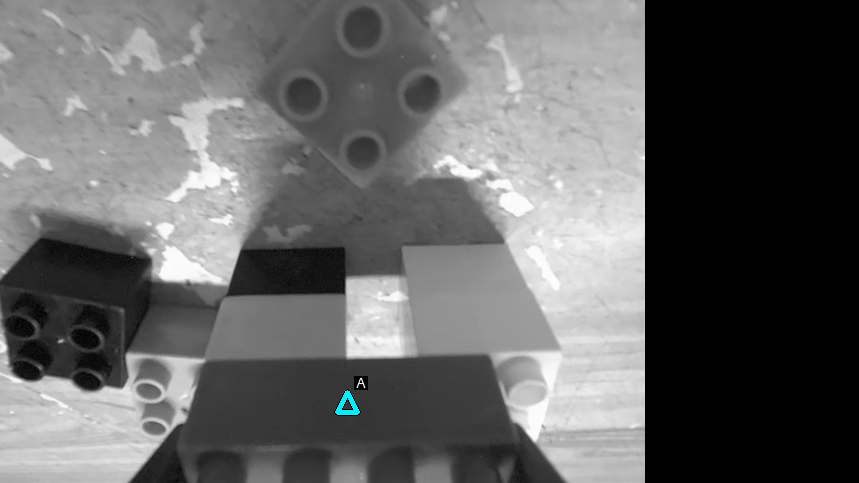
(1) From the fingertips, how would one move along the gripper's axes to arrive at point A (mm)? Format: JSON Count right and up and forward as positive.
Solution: {"right_mm": 1, "up_mm": 18, "forward_mm": -4}
